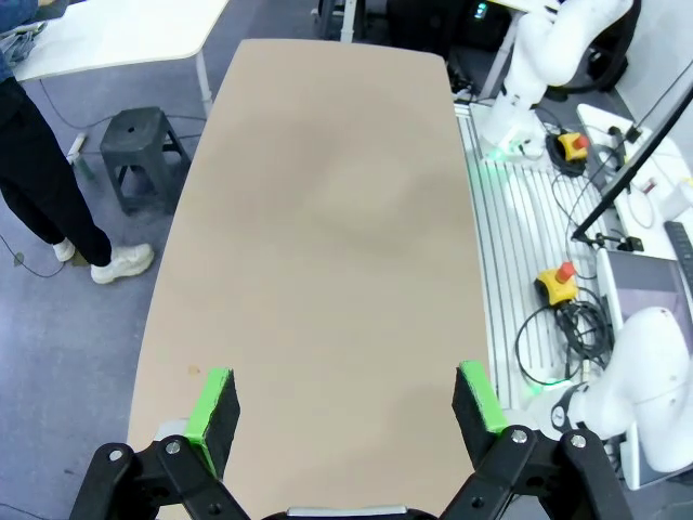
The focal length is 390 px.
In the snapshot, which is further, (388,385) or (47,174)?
(47,174)

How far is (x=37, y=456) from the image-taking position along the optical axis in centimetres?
117.1

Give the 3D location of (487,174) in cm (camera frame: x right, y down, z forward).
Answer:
(39.7, -25.7, 102.3)

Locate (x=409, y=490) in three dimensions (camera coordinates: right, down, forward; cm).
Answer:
(10.1, 34.8, 54.1)

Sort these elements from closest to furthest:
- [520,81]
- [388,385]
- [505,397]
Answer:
[388,385]
[505,397]
[520,81]

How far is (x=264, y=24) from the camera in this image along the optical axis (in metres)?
2.466

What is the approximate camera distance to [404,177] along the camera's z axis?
808 mm

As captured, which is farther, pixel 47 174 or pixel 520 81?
pixel 47 174

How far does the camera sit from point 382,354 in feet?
2.091

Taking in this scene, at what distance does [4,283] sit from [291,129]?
1.804m

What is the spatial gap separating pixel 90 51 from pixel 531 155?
1459 millimetres

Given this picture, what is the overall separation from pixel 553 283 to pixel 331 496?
657mm

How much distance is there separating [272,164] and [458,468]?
0.678m

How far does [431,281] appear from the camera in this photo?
0.706 m

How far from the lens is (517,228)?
95.3cm

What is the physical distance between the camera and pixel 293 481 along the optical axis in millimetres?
534

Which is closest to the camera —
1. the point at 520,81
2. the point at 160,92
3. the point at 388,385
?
the point at 388,385

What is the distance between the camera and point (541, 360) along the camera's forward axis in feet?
2.614

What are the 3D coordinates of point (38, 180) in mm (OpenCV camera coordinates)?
(-977, -278, 957)

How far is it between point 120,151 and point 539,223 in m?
1.548

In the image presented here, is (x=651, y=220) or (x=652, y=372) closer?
(x=652, y=372)

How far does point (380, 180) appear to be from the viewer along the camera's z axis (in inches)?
31.44

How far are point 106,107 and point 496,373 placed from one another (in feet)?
8.415
